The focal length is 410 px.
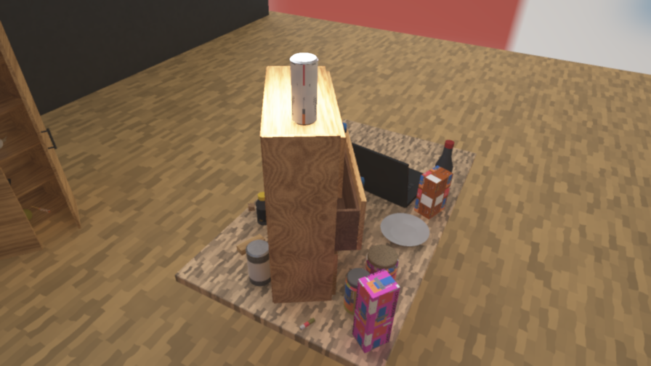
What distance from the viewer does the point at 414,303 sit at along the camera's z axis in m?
1.887

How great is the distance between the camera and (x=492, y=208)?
246.7 cm

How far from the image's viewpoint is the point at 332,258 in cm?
101.5

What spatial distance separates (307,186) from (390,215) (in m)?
0.565

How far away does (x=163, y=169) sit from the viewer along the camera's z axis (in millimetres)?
2700

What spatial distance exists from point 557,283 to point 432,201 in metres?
1.105

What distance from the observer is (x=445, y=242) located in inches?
87.32

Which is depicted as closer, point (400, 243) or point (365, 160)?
point (400, 243)

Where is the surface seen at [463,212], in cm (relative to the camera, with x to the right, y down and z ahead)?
(81.1, 17.3, 242.6)

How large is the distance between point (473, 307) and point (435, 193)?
827mm

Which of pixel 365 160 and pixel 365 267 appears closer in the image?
pixel 365 267

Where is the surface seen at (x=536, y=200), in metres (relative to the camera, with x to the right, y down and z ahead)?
(1.303, 0.105, 2.543)

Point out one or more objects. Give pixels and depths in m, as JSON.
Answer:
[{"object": "plate", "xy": [405, 229], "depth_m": 1.343}, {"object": "bottle", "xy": [261, 209], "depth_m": 1.308}, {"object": "box", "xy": [433, 192], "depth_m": 1.330}]

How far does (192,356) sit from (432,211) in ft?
3.619

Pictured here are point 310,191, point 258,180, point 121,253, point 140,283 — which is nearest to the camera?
point 310,191

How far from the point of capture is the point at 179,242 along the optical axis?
85.17 inches

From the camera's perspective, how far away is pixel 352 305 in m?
1.048

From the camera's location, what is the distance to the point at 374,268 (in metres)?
1.107
